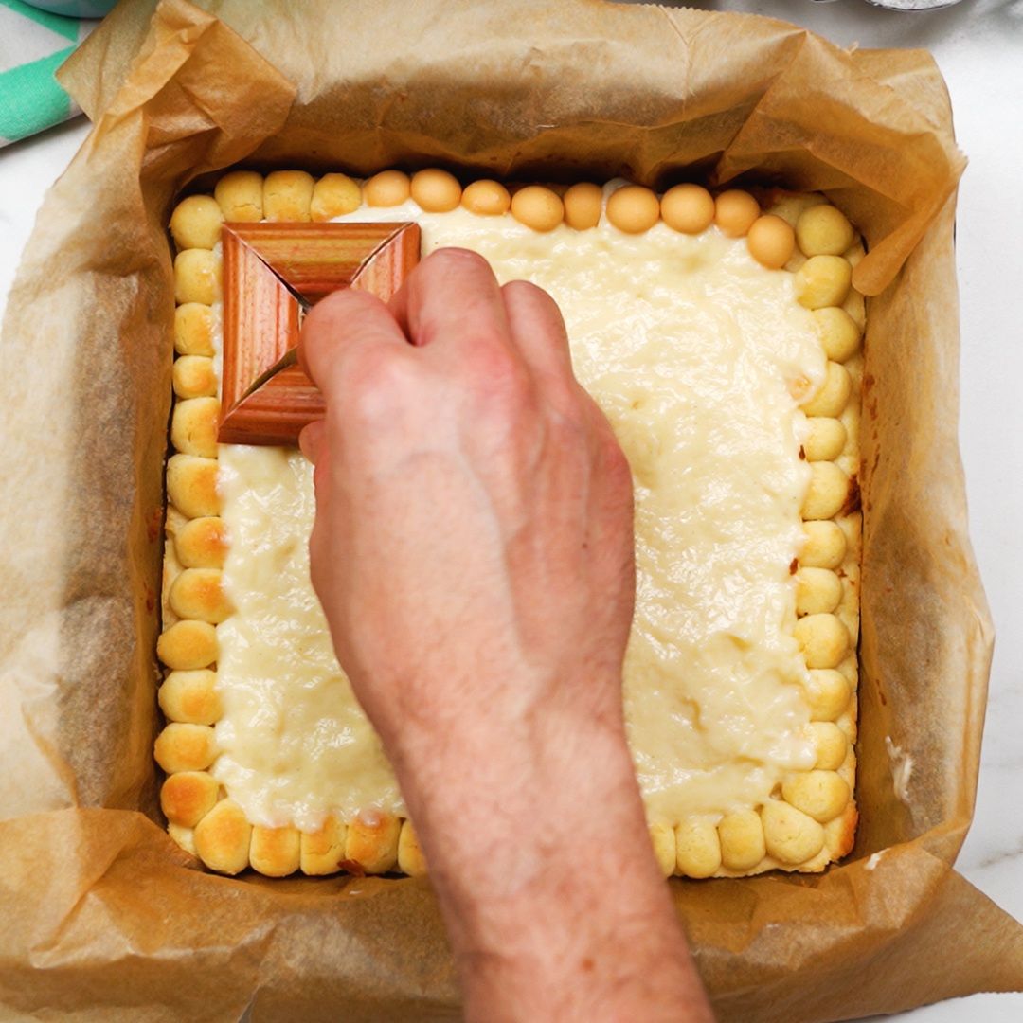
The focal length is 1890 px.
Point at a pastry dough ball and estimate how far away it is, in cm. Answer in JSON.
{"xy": [224, 838], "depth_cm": 58.8}
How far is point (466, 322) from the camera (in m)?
0.463
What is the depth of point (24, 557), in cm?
55.4
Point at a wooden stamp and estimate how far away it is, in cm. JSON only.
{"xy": [280, 307], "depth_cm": 59.3}
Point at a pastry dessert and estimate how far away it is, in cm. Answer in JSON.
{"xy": [708, 523], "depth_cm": 60.6}
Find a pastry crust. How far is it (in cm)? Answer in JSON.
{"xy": [819, 564], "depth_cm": 61.1}
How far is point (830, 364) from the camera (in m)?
0.616
